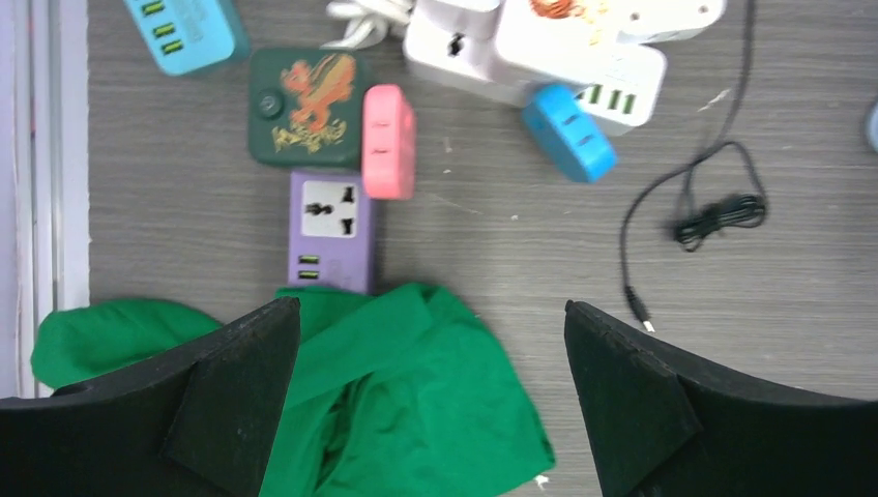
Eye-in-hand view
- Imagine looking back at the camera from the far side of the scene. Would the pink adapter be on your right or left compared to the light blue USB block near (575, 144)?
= right
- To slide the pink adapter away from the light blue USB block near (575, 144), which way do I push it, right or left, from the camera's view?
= left
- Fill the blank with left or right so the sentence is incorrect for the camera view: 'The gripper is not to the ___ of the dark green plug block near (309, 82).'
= right
